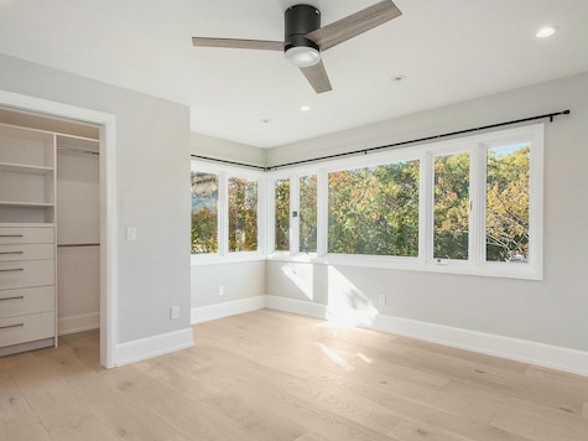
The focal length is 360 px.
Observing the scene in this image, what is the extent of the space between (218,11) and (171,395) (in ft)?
8.60

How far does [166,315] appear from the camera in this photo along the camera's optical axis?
362cm

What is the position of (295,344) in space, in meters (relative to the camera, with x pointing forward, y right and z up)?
(3.75, 0.02, -1.31)

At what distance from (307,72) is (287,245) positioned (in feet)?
11.7

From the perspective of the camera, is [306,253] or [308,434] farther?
[306,253]

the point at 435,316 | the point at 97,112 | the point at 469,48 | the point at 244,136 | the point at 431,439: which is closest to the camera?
the point at 431,439

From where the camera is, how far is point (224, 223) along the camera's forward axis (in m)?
5.11

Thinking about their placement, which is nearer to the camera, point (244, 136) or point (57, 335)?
point (57, 335)

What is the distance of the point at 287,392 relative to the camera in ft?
8.77

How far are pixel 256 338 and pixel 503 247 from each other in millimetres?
2741

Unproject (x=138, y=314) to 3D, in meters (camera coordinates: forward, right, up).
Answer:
(3.42, -1.46, -0.88)

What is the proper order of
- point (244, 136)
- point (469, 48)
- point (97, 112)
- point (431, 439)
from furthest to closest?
point (244, 136)
point (97, 112)
point (469, 48)
point (431, 439)

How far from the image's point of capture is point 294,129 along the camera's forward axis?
15.2 ft

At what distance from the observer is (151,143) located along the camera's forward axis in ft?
11.6

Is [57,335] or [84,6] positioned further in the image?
[57,335]

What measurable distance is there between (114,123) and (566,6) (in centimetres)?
345

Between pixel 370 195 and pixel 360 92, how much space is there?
153cm

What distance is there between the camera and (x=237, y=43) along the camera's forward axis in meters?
1.97

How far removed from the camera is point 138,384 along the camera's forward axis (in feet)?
9.37

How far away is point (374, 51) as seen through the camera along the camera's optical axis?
2574 millimetres

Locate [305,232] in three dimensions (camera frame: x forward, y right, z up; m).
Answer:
(5.34, 0.18, -0.18)

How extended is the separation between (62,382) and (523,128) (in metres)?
4.51

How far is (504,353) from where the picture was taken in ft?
10.8
